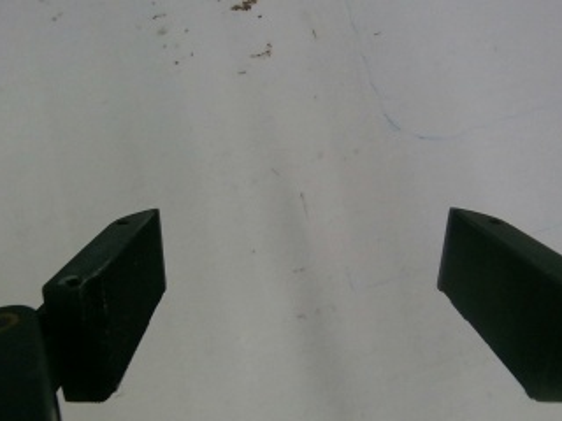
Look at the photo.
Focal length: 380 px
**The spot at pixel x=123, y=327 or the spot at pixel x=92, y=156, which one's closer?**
The spot at pixel x=123, y=327.

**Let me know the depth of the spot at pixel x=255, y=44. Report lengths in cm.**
23.6 centimeters.

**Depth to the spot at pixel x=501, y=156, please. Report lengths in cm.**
23.8 centimeters.

